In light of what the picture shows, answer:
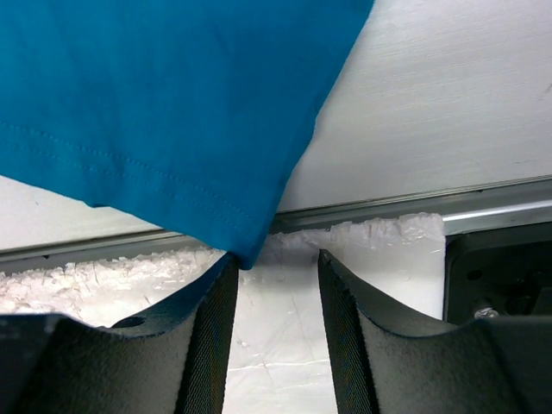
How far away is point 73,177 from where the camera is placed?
0.139m

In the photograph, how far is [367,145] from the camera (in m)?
0.127

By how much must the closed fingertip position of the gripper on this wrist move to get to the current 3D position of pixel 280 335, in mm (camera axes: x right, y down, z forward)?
(0, 48, 32)

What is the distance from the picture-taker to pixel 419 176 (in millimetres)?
133

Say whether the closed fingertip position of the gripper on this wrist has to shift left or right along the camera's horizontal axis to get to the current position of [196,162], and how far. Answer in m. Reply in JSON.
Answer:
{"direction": "left", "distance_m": 0.032}

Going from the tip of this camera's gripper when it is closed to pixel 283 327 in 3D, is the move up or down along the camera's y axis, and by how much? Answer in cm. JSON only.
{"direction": "down", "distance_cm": 4.2}

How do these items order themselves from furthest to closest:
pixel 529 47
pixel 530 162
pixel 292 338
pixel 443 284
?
pixel 292 338 → pixel 443 284 → pixel 530 162 → pixel 529 47

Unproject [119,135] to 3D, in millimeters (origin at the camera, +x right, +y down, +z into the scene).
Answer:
(-62, -29, 128)

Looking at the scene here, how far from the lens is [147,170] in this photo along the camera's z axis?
0.136 metres

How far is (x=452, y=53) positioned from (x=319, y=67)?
43mm

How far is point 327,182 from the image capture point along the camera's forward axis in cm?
13.6

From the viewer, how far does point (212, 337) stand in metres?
0.096

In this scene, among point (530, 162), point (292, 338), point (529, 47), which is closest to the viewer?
point (529, 47)

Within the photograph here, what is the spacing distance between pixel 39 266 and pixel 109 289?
0.039 m

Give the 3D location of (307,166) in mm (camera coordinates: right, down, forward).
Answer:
(10, -18, 133)

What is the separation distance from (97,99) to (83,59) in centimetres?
1.4

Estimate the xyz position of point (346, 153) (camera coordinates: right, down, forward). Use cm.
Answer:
(2.4, -2.3, 12.9)

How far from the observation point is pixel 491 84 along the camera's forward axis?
0.369ft

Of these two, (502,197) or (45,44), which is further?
(502,197)

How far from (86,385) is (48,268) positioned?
0.158 metres

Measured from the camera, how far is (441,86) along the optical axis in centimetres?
11.4

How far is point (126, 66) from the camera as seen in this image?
0.113 metres

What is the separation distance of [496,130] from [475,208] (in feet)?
0.106

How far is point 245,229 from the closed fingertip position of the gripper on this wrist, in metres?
0.019

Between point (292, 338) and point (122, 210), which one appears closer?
point (122, 210)

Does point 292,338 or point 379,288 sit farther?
point 292,338

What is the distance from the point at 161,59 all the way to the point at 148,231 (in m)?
0.077
